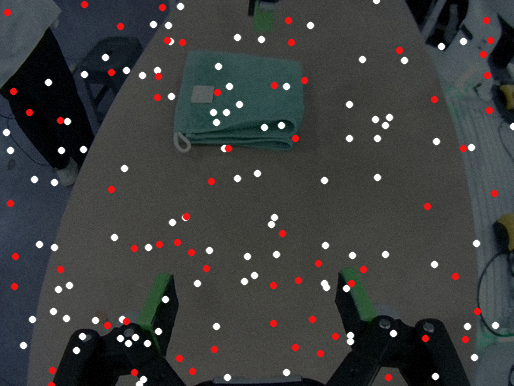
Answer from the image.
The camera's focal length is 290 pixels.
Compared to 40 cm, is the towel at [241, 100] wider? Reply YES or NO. NO
